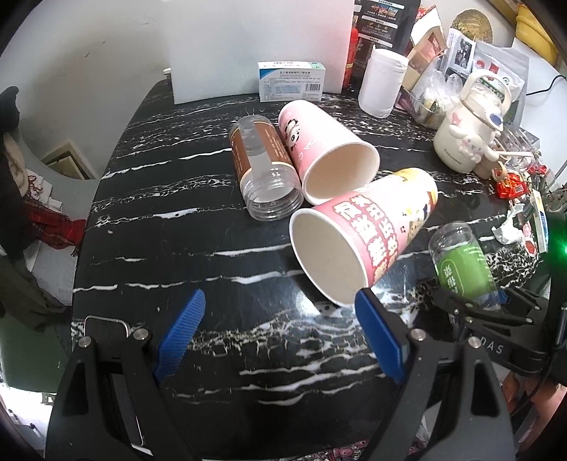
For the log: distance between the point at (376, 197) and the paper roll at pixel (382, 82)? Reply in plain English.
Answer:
Just about 0.29 metres.
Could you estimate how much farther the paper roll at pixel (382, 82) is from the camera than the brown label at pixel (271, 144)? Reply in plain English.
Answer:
I'd say 0.08 metres.
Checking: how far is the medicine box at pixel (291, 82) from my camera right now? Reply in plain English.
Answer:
Around 0.33 metres.
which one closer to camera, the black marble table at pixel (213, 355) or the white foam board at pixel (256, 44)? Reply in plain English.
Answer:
It looks like the black marble table is nearer.
